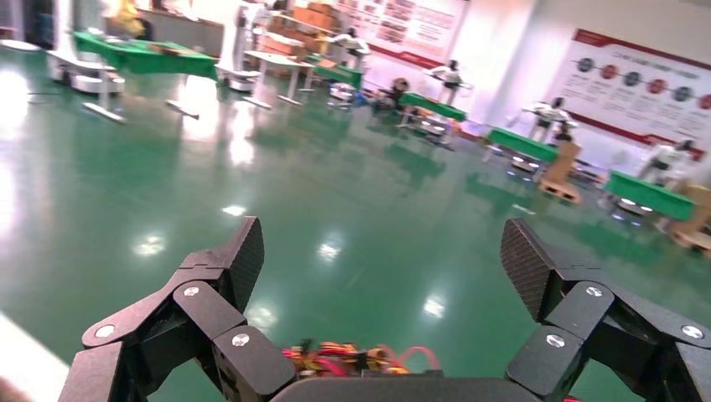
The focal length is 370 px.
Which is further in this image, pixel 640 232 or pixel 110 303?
pixel 640 232

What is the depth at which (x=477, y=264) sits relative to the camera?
3012mm

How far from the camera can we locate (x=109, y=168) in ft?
8.88

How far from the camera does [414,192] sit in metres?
4.04

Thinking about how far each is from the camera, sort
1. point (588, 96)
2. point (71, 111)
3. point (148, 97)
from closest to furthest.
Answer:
point (71, 111) < point (148, 97) < point (588, 96)

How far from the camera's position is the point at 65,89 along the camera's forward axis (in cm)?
387.4

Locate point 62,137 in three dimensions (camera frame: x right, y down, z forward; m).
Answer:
(-2.378, -0.542, 2.910)

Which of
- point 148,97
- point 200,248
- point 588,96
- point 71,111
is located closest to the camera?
point 200,248

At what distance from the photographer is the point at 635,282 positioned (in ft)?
11.97

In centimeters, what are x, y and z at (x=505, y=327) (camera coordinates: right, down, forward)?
(96.5, 80.8, 239.1)

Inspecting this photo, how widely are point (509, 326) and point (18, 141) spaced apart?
377.2 cm

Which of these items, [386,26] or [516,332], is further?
[386,26]

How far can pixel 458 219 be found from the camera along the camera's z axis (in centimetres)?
374.6

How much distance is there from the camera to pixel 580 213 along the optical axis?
5.09 m

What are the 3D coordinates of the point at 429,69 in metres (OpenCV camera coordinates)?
(1.515, -2.866, 7.727)

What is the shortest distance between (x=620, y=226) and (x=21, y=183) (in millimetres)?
6435

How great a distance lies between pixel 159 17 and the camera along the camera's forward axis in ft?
20.87

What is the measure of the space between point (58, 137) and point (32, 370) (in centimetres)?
229.5

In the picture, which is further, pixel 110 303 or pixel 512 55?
pixel 512 55

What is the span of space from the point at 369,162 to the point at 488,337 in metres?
2.74

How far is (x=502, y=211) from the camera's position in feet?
14.11

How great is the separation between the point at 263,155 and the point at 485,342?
272.6 centimetres

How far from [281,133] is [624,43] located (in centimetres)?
616.1
